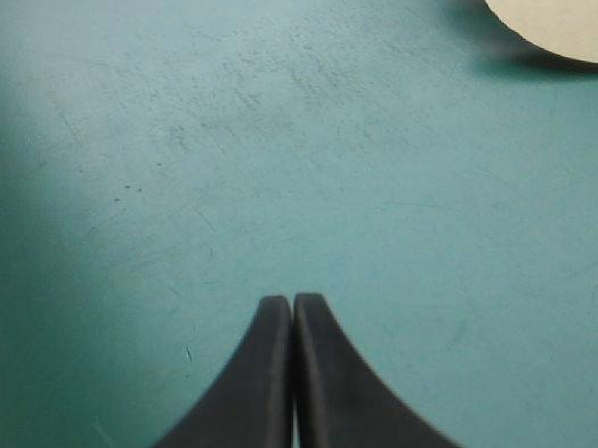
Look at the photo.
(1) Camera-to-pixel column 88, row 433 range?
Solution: 28.8cm
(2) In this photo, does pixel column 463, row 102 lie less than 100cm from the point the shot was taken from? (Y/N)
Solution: Y
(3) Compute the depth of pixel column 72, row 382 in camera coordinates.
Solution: 30.7cm
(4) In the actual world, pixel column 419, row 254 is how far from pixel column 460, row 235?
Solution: 3.1cm
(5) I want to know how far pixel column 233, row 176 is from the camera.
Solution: 41.1cm
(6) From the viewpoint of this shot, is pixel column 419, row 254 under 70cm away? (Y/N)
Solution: Y
